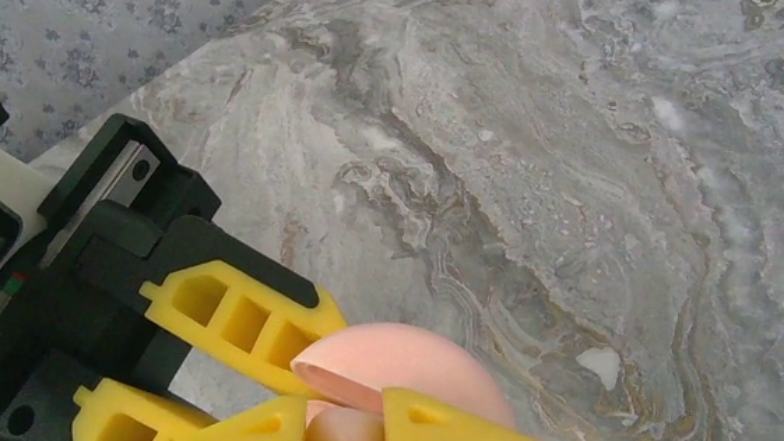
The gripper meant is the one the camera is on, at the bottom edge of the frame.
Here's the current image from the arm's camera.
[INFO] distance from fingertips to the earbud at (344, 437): 0.5cm
